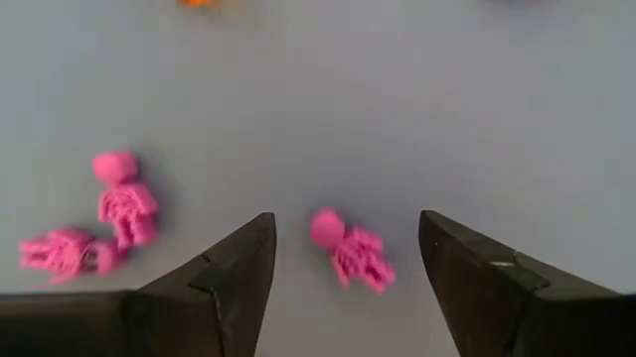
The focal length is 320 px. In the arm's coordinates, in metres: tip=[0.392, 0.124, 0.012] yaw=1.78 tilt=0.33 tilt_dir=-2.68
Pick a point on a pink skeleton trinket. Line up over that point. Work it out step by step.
Pink skeleton trinket: at (350, 251)
Spot straight below the gripper: (347, 231)
Error right in the picture ~ 0.002 m
Error up in the picture ~ -0.006 m
Picture right, in the arm's axes = (cos(yaw), sin(yaw)) = (cos(1.78), sin(1.78)) = (-0.208, 0.978)
Picture up, in the arm's axes = (-sin(yaw), cos(yaw)) = (-0.978, -0.208)
Move = error right * picture right + error up * picture up = 0.002 * (-0.208, 0.978) + (-0.006) * (-0.978, -0.208) = (0.005, 0.003) m
New position = tip + move = (0.392, 0.124) + (0.005, 0.003) = (0.397, 0.127) m
Distance to move = sqrt(0.005**2 + 0.003**2) = 0.006 m
Lined up to begin with (within 0.02 m)? 0.006 < 0.02, so yes
